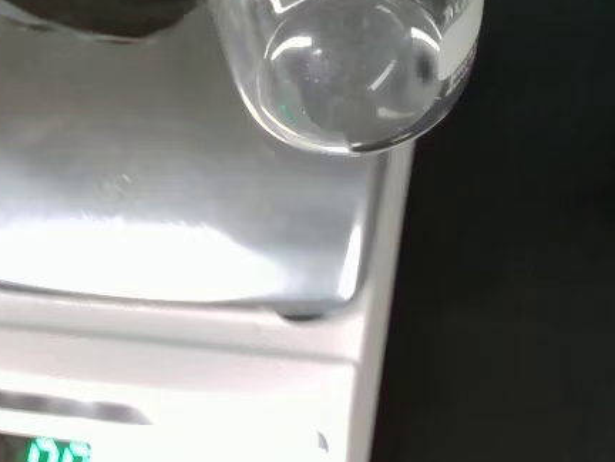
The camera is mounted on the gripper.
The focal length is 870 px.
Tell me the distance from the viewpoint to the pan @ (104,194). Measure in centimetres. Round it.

Maybe 31 centimetres.

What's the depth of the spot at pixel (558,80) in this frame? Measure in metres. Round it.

Its depth is about 0.36 metres.

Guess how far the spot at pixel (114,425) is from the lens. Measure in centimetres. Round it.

Somewhere near 28 centimetres.

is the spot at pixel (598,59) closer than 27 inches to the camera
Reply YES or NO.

YES

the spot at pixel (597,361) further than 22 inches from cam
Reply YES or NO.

NO

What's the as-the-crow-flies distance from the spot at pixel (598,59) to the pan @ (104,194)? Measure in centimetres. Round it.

Roughly 21 centimetres.

